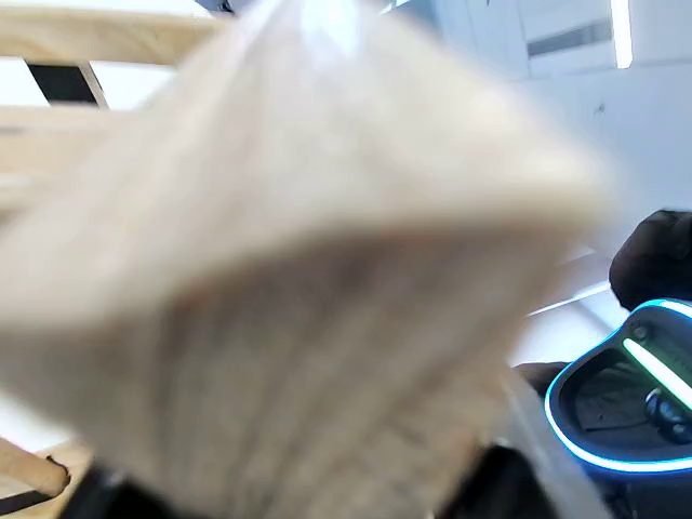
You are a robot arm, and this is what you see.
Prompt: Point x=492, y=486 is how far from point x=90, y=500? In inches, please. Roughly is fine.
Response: About 4 inches, straight-line.

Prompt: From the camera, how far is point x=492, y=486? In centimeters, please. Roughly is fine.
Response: 9 centimeters or so.

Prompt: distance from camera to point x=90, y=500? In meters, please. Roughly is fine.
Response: Point x=90, y=500 sits about 0.09 meters away.

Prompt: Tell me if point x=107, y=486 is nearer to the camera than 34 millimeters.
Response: No

